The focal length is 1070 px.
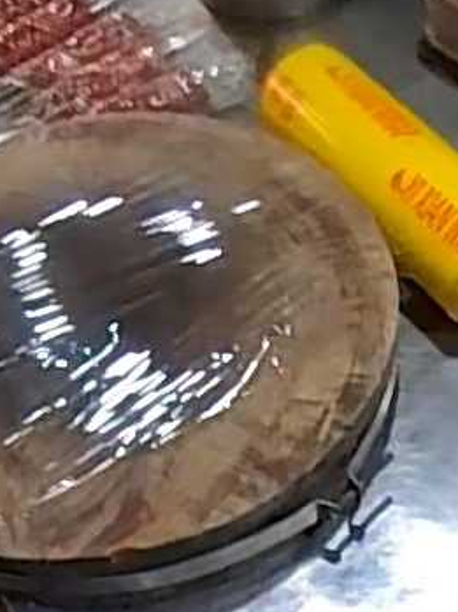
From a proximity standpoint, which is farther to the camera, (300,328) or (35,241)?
(35,241)

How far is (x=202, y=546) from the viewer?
0.64 m

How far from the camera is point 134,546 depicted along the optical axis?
2.064ft

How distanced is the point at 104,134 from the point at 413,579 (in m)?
0.42

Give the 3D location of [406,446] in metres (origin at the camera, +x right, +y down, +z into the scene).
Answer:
(0.123, 0.097, 0.730)

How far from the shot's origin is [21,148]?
2.883 ft

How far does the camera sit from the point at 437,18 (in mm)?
960

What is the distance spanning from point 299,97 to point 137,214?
0.540ft

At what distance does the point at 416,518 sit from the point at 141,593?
187mm

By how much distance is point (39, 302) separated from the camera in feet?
2.52

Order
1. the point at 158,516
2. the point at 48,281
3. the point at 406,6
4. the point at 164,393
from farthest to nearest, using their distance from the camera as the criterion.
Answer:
the point at 406,6 > the point at 48,281 > the point at 164,393 > the point at 158,516

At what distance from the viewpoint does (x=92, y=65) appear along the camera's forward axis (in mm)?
973

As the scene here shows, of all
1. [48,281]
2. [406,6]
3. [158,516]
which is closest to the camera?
[158,516]

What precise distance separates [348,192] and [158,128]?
6.65 inches

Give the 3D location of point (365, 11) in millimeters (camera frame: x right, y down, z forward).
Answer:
(141, -297, 1127)

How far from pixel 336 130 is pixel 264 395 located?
0.838 ft

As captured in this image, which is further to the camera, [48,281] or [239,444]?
[48,281]

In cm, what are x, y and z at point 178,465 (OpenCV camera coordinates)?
(-3.1, 9.9, 66.0)

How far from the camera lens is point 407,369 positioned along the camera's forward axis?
764 mm

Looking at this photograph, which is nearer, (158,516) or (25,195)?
(158,516)

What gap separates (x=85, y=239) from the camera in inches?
31.75

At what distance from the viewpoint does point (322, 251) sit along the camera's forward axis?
758 millimetres

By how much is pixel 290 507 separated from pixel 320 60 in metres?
0.38
